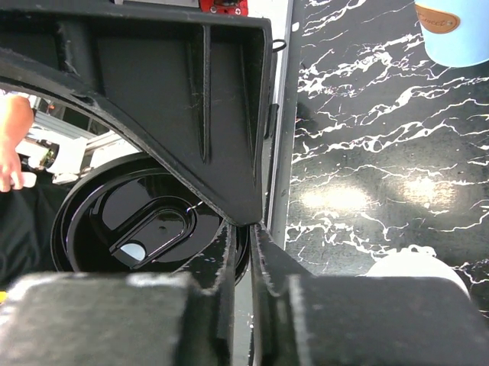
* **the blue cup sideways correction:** Right: 231 mm.
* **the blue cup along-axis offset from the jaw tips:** 265 mm.
